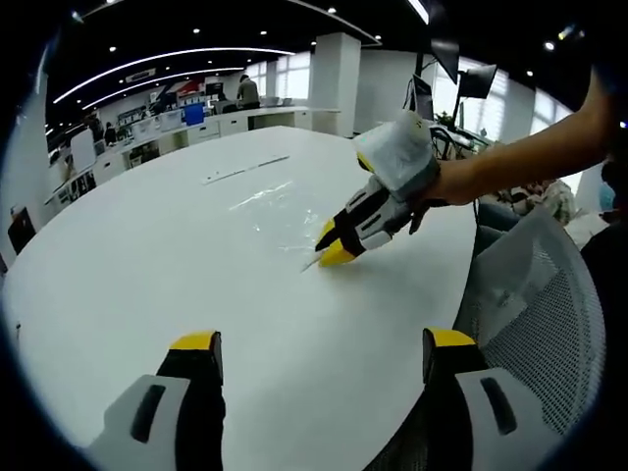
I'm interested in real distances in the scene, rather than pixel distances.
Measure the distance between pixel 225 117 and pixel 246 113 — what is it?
1.119ft

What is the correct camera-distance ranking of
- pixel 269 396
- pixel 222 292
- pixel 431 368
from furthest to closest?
1. pixel 222 292
2. pixel 269 396
3. pixel 431 368

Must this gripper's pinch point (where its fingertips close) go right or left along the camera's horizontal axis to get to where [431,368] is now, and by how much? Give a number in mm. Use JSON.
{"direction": "right", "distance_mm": 52}

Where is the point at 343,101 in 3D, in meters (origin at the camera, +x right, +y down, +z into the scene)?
(0.499, -2.811, 3.658)

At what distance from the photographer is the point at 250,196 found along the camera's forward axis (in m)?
0.416

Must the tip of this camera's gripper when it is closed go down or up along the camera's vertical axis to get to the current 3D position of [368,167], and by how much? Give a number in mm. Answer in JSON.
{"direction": "up", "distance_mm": 119}

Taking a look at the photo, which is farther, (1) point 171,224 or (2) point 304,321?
(1) point 171,224

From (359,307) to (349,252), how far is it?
65 mm

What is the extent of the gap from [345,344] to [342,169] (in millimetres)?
496

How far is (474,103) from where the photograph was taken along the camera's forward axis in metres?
2.156

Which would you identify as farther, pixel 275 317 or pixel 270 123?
pixel 270 123

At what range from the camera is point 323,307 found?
224mm

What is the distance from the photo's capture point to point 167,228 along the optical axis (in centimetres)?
31.4

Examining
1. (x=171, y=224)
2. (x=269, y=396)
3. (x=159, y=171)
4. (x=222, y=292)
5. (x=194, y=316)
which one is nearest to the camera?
(x=269, y=396)

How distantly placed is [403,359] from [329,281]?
13.1 cm

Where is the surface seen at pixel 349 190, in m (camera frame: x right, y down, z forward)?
(0.068, -0.104, 0.461)

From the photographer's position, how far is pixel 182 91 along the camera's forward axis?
4.143 m

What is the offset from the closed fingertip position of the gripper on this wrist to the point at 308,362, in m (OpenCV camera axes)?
(-0.008, 0.069, 0.048)

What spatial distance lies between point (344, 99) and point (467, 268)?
4.447 m

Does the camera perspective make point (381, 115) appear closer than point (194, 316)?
No

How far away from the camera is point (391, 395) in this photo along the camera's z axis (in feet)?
0.469

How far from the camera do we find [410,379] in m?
0.155

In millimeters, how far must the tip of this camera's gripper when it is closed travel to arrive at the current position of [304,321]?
94

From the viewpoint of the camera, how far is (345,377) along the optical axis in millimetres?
161

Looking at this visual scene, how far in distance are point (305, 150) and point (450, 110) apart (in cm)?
441.8

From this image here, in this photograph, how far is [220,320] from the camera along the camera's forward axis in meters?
0.197

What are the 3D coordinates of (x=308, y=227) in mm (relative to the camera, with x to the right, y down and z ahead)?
(-19, -16, 342)
